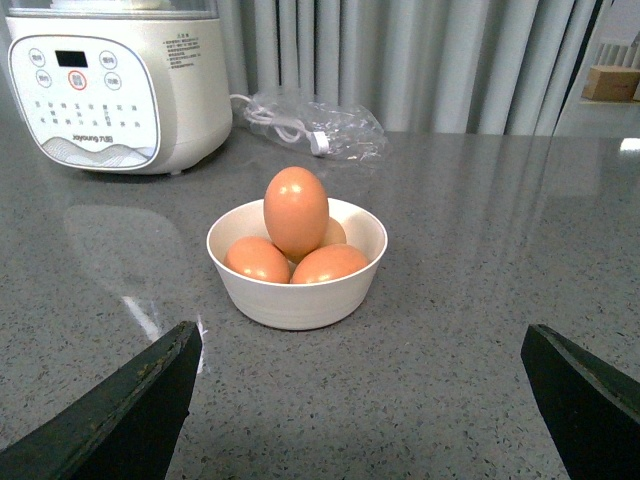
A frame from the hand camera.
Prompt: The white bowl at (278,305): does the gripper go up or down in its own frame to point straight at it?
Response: Down

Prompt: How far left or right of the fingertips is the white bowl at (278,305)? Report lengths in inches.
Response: Left: 1.3 inches

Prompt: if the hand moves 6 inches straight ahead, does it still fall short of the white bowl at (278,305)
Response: No

